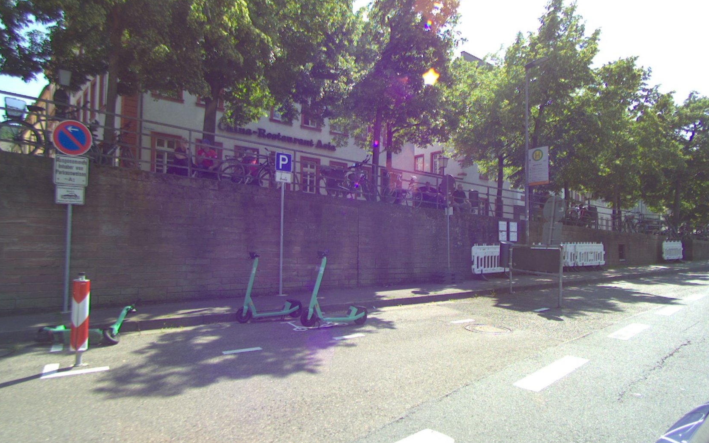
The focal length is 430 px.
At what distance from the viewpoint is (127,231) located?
25.5 feet

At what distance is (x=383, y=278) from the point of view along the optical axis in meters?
11.4

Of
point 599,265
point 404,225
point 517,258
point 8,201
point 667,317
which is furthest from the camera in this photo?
point 599,265

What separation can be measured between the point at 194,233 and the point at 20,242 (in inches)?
112

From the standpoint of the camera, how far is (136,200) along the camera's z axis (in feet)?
26.0

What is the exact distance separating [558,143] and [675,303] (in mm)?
8797

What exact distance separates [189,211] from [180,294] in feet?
5.28

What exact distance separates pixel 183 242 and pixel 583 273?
44.8ft

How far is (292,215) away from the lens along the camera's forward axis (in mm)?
9875

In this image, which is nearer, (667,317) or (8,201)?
(8,201)

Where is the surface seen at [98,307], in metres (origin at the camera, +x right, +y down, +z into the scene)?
(-4.62, 1.50, 7.43)

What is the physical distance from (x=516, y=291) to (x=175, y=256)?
852cm

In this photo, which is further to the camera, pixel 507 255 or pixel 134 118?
pixel 507 255

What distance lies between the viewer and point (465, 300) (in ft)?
32.3

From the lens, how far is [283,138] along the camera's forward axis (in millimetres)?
23745

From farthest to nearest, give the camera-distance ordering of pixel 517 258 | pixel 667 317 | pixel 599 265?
1. pixel 599 265
2. pixel 517 258
3. pixel 667 317

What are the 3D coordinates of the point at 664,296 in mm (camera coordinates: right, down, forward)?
(7572, 1779, 10804)

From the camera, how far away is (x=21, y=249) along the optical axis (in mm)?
6807

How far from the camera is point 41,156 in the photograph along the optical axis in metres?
7.03

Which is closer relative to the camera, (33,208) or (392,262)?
(33,208)

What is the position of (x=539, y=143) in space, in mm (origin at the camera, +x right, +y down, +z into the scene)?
(7394, -3006, 17558)

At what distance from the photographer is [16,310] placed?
22.1 feet

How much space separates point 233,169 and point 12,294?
15.5ft
